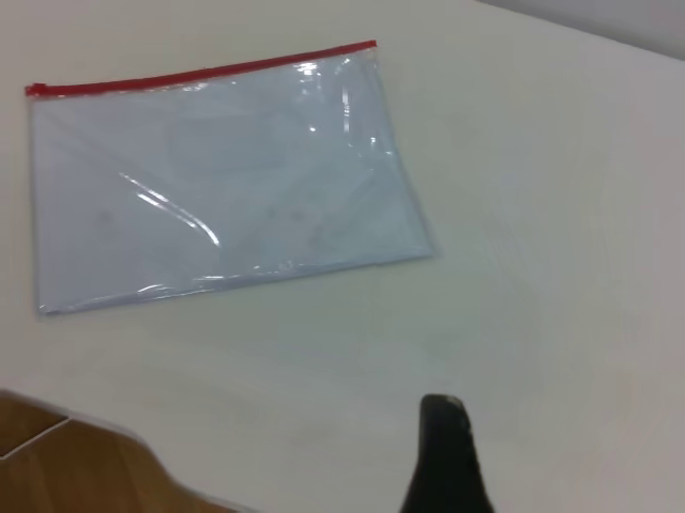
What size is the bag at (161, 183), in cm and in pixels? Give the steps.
Real span: about 31.2 cm
Endpoints: (33, 200), (397, 154)
Apparent span = sqrt((397 - 33)^2 + (200 - 154)^2) = 367 px
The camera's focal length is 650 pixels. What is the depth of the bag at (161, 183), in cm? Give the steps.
Distance from the camera = focal length * real span / apparent span = 650 * 31.2 / 367 = 55.3 cm
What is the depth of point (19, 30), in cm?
63.0
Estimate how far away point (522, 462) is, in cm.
46.7
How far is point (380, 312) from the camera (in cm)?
51.5
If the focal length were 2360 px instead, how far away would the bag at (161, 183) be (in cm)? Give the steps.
Distance from the camera = focal length * real span / apparent span = 2360 * 31.2 / 367 = 200.6 cm
